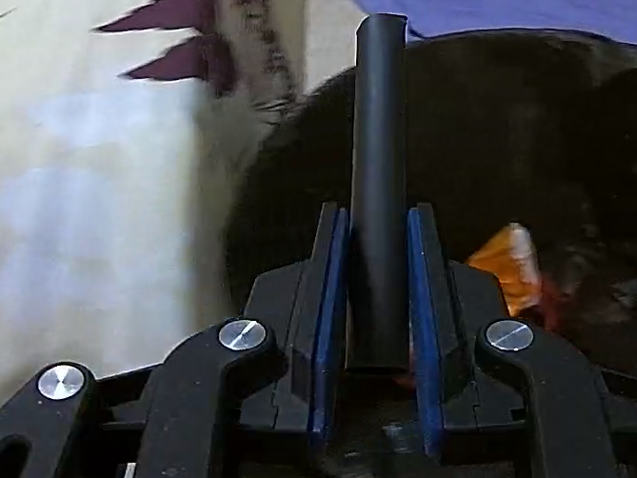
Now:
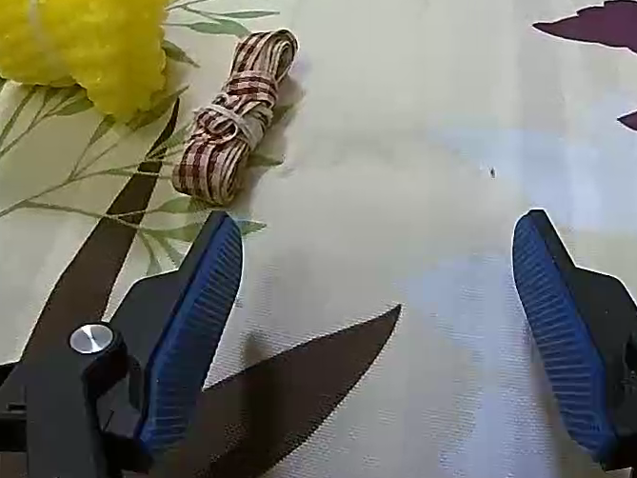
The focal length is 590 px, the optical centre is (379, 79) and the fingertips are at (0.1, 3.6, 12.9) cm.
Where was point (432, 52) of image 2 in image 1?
[30, 62]
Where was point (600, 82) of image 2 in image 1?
[122, 55]
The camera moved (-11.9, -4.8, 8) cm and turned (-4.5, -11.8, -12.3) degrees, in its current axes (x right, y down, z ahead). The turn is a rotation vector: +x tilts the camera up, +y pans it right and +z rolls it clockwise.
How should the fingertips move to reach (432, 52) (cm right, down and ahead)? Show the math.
In image 1: (30, 62)
Lens distortion: too large to triangulate
Estimated depth: about 18.3 cm
Right of the camera = (x - centre x) * depth / focal length = (432 - 379) * 18.3 / 590 = 1.6 cm
Down from the camera = (y - centre y) * depth / focal length = (52 - 79) * 18.3 / 590 = -0.8 cm
Offset = (right, down, depth) - fingertips = (1.6, -0.8, 18.3) - (0.1, 3.6, 12.9) = (1.5, -4.4, 5.4) cm
Is that point where the fingertips would close? no
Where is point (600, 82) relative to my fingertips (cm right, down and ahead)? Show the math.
In image 1: (122, 55)
Lens distortion: too large to triangulate
Estimated depth: about 17.0 cm
Right of the camera: about 6.7 cm
Down from the camera: about 0.1 cm
Offset = (right, down, depth) - fingertips = (6.7, 0.1, 17.0) - (0.1, 3.6, 12.9) = (6.6, -3.5, 4.1) cm
Is that point where the fingertips would close? no
